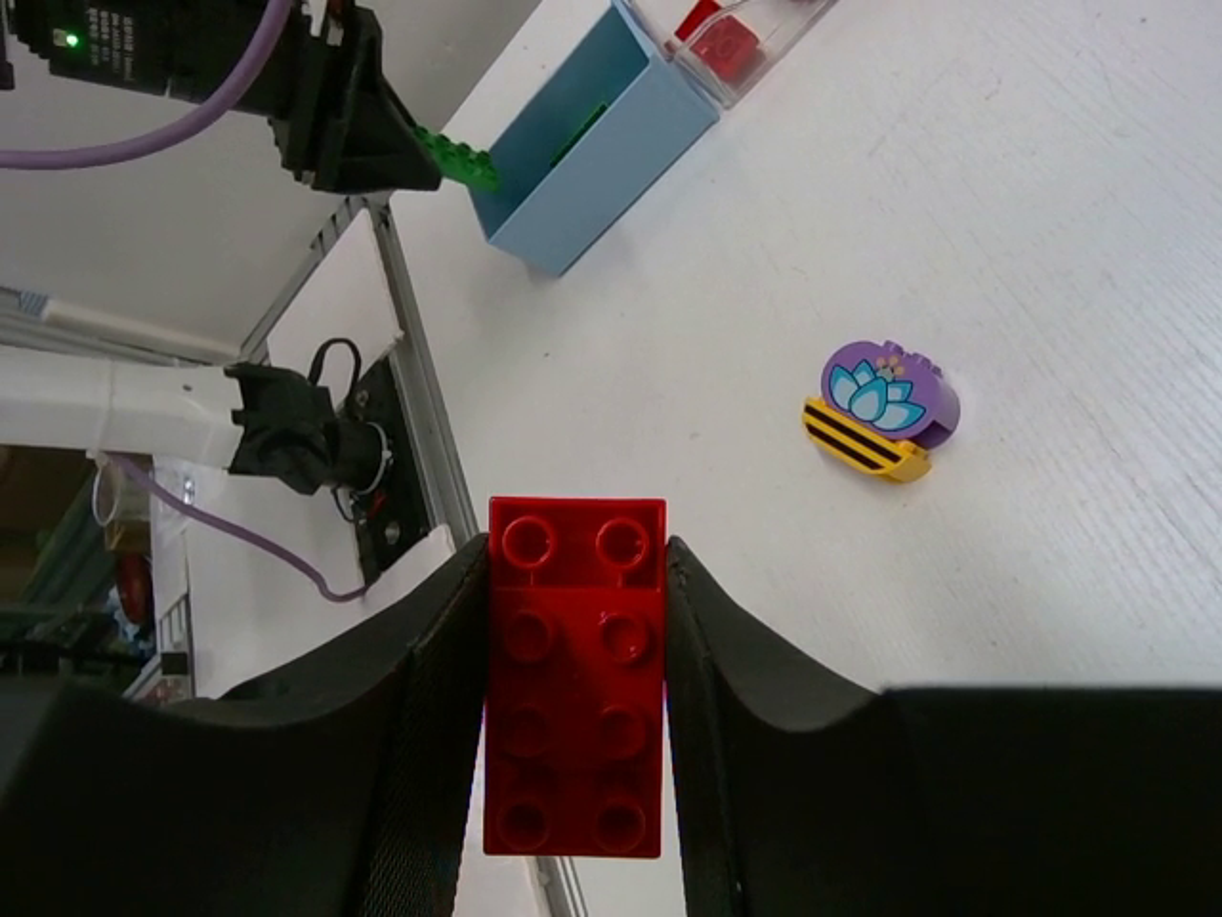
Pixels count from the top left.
Query: Is the purple rounded lego seen at 884,386 too wide to grasp if the fingers open to 2 cm? Yes or no?
Result: Yes.
Query: To get the purple rounded lego seen at 884,386 to the horizontal middle of the wrist-camera image, which way does it need to be moved sideways?
Result: left
Query: Work out the camera-relative left/right, up/down and forward/back move that takes the purple rounded lego seen at 884,386 to the spot where the light blue container seen at 545,214 is. Report lengths in centimetres. Positive means right and up and forward.
Result: (-17.9, 13.7, 15.6)
Query: versus the red lego seen at 579,564, is the purple rounded lego seen at 884,386 farther or closer in camera depth?
Result: farther
Query: Compared to the purple rounded lego seen at 884,386, does the red lego seen at 579,564 lie to the left or the right in this wrist-camera image?
Result: left
